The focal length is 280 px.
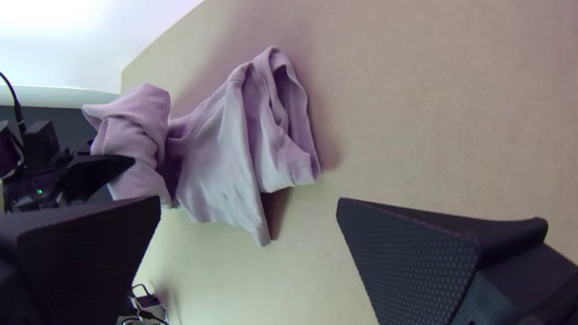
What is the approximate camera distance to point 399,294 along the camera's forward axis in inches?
2.79

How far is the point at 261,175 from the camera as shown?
285 millimetres

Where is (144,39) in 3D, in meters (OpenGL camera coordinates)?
(-0.347, 0.296, -0.573)

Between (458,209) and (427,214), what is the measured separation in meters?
0.152

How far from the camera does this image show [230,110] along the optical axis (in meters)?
0.277

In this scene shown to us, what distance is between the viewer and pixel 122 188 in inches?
12.25

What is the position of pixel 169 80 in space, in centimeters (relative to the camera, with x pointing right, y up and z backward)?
(-22.9, 15.8, -49.5)

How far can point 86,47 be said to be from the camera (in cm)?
55.3

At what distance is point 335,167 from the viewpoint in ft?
0.862

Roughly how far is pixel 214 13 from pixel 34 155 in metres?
0.336

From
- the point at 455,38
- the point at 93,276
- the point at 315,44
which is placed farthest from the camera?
the point at 315,44

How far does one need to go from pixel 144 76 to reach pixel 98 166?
40.3 cm

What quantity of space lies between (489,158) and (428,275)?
0.521 feet

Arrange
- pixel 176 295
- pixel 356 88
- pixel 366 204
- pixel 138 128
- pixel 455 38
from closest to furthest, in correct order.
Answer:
pixel 366 204, pixel 455 38, pixel 356 88, pixel 138 128, pixel 176 295

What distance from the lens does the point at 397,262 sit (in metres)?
0.072

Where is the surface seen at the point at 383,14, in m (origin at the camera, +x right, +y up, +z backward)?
(0.087, 0.125, -0.213)

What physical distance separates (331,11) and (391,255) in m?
0.246

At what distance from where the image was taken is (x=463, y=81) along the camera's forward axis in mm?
177

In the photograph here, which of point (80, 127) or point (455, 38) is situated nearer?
point (455, 38)

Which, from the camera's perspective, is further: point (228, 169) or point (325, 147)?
point (228, 169)

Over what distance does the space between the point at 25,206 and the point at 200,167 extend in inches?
10.14

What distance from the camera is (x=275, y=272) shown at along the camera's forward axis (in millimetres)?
322

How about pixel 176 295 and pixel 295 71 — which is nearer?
pixel 295 71
